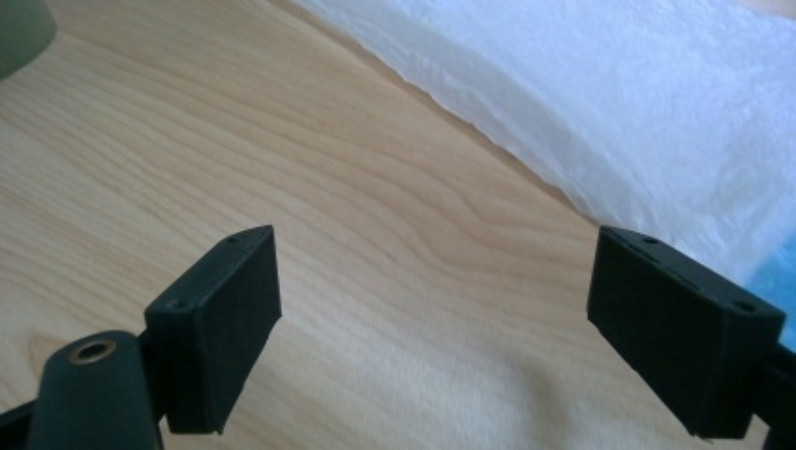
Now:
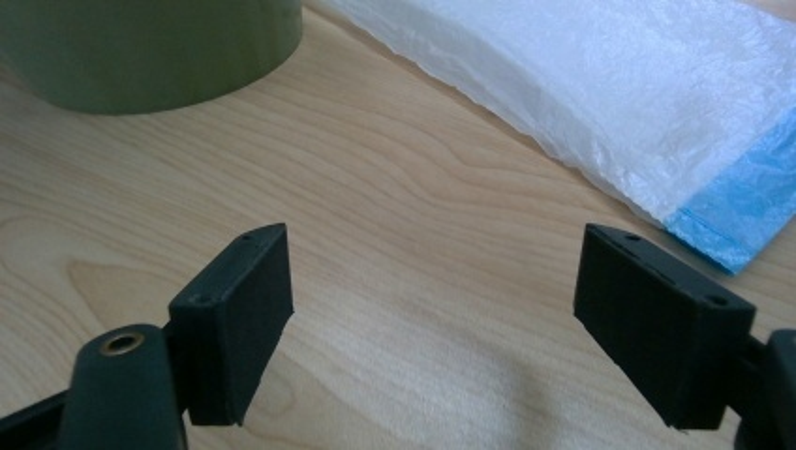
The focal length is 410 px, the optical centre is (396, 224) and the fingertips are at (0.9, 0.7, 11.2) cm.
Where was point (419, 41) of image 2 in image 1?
[432, 69]
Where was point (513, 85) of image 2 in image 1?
[539, 126]
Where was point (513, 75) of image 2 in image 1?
[540, 116]
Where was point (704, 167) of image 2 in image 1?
[766, 232]
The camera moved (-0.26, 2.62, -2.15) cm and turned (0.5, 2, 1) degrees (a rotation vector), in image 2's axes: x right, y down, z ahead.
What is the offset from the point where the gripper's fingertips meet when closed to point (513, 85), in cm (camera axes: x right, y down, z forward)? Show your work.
Same point in image 1: (539, 126)
Lens distortion: small
Corrected for the turn = (539, 126) rotated by (-0.5, -2, -1) degrees = (521, 129)
Disparity in y = 129 − 85 = 44 px
Pixels from centre = 129 − 224 = -95 px
Depth = (focal length × move down − pixels from centre × move ahead) / disparity = (410 × 2.62 − (-95) × (-2.15)) / 44 = (1074.2 − 204.25) / 44 = 869.95 / 44 = 19.8 cm
Right of the camera = (x − centre x) × depth / focal length = (513 − 396) × 19.8 / 410 = 5.7 cm
Down from the camera = (y − centre y) × depth / focal length = (85 − 224) × 19.8 / 410 = -6.7 cm
Offset = (right, down, depth) − fingertips = (5.7, -6.7, 19.8) − (0.9, 0.7, 11.2) = (4.8, -7.4, 8.6) cm
Would closing now pinch that exact spot? no
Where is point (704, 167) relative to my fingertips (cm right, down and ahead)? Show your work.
Same point in image 1: (766, 232)
Lens distortion: small
Corrected for the turn = (766, 232) rotated by (-0.5, -2, -1) degrees = (741, 229)
Disparity in y = 229 − 167 = 62 px
Pixels from centre = 229 − 224 = 5 px
Depth = (focal length × move down − pixels from centre × move ahead) / disparity = (410 × 2.62 − 5 × (-2.15)) / 62 = (1074.2 − (-10.75)) / 62 = 1084.95 / 62 = 17.5 cm
Right of the camera = (x − centre x) × depth / focal length = (704 − 396) × 17.5 / 410 = 13.1 cm
Down from the camera = (y − centre y) × depth / focal length = (167 − 224) × 17.5 / 410 = -2.4 cm
Offset = (right, down, depth) − fingertips = (13.1, -2.4, 17.5) − (0.9, 0.7, 11.2) = (12.2, -3.1, 6.3) cm
Would closing now pinch that exact spot? no
